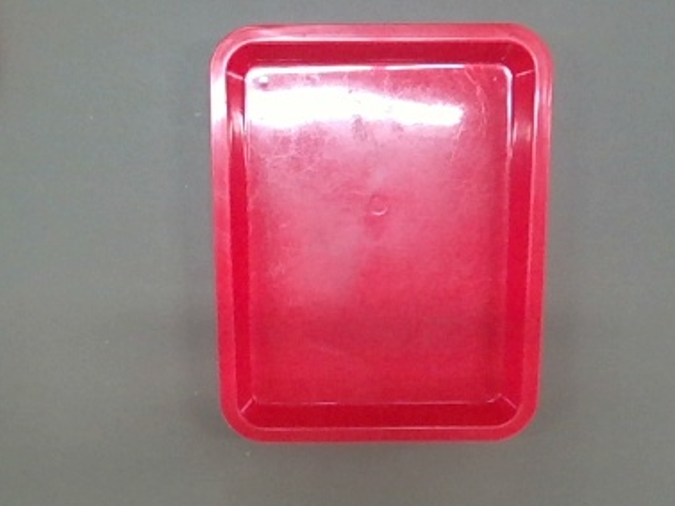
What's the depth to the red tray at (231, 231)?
0.554 m
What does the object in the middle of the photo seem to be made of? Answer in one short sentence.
It seems to be made of shiny plastic.
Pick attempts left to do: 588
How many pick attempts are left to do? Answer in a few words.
588 pick attempts
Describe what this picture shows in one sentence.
An empty red rectangular tray with rounded corners sits on a plain grey surface, with a bright reflection near its top.
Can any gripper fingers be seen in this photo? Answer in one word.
No
